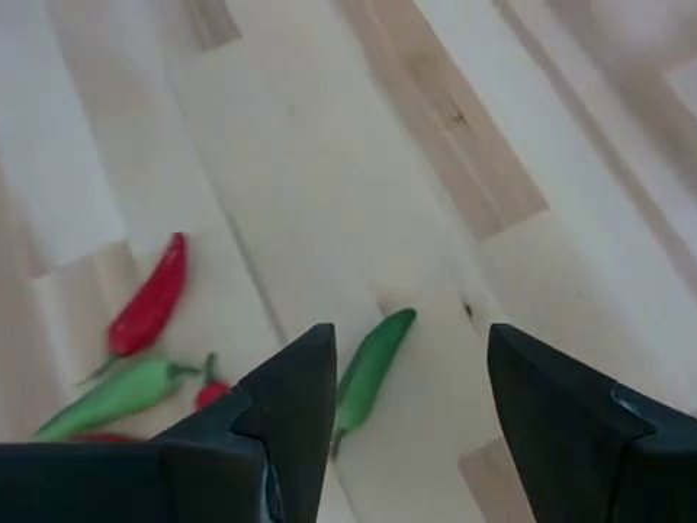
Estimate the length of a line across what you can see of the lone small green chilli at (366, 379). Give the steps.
Real span: about 1.5 cm
Endpoints: (346, 370), (381, 387)
Span in pixels = sqrt((381 - 346)^2 + (387 - 370)^2) = 39 px
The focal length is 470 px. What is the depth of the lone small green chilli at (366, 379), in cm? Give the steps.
Distance from the camera = focal length * real span / span in pixels = 470 * 1.5 / 39 = 18.1 cm
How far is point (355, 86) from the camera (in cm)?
23.5
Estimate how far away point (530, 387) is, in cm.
8.4
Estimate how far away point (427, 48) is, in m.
0.240
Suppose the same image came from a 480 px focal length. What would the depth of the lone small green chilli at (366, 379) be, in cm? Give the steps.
Distance from the camera = focal length * real span / span in pixels = 480 * 1.5 / 39 = 18.5 cm
